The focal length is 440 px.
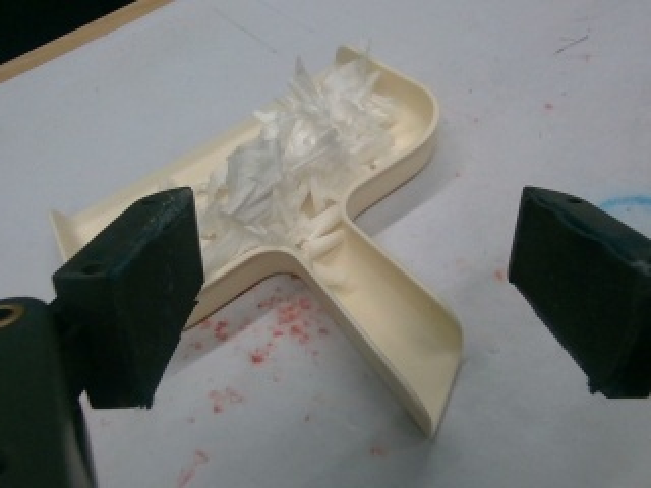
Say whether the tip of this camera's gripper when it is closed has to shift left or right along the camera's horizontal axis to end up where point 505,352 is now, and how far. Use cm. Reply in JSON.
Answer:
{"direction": "right", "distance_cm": 5.2}

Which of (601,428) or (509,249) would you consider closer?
(601,428)

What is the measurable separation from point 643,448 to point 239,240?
5.81 inches

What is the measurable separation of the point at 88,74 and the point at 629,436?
37.3 cm

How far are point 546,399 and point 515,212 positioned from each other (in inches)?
2.92

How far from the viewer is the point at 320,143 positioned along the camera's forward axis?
183 mm

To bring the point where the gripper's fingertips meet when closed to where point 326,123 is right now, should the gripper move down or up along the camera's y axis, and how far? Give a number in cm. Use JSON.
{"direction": "up", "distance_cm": 4.8}

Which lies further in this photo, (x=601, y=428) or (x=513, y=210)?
(x=513, y=210)

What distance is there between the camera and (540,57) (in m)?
0.230

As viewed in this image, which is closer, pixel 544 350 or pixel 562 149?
pixel 544 350

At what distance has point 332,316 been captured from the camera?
163mm

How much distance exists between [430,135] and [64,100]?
0.262m

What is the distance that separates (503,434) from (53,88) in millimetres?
357

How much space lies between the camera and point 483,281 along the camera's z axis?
0.160 meters

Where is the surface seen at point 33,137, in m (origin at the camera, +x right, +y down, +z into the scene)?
(-0.188, -0.069, 0.286)

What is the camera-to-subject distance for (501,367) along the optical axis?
5.54 inches

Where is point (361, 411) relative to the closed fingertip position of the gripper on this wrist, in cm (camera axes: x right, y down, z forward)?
(0.5, 5.9, 3.4)

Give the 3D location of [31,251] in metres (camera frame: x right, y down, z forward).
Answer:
(-0.146, 0.004, 0.220)

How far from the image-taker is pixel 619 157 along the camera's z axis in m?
0.181

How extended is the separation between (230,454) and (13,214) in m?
0.191

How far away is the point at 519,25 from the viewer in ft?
0.826

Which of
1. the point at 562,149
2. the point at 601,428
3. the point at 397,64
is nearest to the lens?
the point at 601,428

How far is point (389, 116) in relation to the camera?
210 millimetres

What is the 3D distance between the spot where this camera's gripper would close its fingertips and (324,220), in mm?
78

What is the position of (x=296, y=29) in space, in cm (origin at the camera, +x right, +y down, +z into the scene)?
(-2.0, -14.7, 30.2)

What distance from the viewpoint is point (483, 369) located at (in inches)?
5.58

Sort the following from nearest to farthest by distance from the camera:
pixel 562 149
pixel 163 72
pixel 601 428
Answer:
pixel 601 428
pixel 562 149
pixel 163 72
